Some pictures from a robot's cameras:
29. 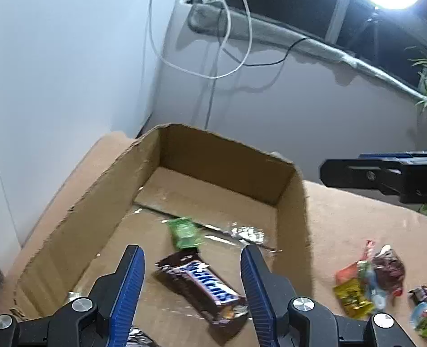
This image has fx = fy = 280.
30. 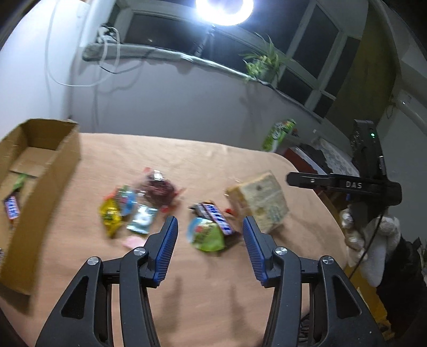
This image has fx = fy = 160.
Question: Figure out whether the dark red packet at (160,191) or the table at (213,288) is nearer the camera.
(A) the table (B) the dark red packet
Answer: A

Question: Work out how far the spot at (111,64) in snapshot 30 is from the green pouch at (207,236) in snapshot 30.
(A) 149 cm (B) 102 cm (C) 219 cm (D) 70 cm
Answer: D

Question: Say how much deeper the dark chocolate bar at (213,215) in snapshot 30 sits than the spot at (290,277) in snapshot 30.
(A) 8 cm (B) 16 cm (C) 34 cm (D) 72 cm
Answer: B

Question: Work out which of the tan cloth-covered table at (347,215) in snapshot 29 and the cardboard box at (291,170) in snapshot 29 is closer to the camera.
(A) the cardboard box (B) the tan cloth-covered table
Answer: A

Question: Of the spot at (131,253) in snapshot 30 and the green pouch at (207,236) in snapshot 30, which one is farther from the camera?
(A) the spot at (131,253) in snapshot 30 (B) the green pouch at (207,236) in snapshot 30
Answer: B

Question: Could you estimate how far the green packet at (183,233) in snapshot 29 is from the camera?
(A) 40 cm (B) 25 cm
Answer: B

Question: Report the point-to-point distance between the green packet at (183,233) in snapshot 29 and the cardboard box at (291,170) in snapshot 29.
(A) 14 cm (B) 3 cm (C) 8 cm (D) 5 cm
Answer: A

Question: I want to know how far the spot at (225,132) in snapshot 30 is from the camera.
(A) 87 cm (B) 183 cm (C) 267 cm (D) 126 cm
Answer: A

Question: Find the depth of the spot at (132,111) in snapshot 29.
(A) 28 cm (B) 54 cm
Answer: B

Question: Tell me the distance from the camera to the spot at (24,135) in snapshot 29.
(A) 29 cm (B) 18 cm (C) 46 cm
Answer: B

